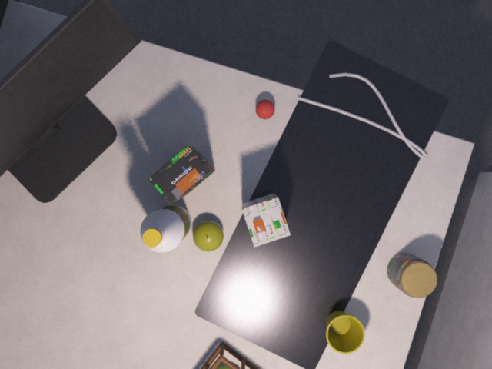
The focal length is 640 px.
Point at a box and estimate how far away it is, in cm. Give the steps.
Position in the image: (181, 174)
Edges: (159, 192), (202, 157)
Span in the image = √((202 − 159)² + (192 − 157)²) = 55 px
Real span ≈ 9.9 cm
Depth = focal length × real span ÷ span in the image = 640 × 9.9 ÷ 55 = 115.2 cm
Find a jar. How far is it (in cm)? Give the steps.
Position in the image: (412, 275)
Edges: (400, 290), (423, 260)
Span in the image = √((423 − 400)² + (290 − 260)²) = 38 px
Real span ≈ 7.2 cm
Depth = focal length × real span ÷ span in the image = 640 × 7.2 ÷ 38 = 121.3 cm
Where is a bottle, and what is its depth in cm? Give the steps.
Position in the image: (165, 228)
Edges: (157, 209), (175, 247)
Span in the image = √((175 − 157)² + (247 − 209)²) = 42 px
Real span ≈ 7.3 cm
Depth = focal length × real span ÷ span in the image = 640 × 7.3 ÷ 42 = 111.2 cm
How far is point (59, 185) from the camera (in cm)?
131.5
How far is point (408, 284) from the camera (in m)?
1.214
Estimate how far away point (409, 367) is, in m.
1.953
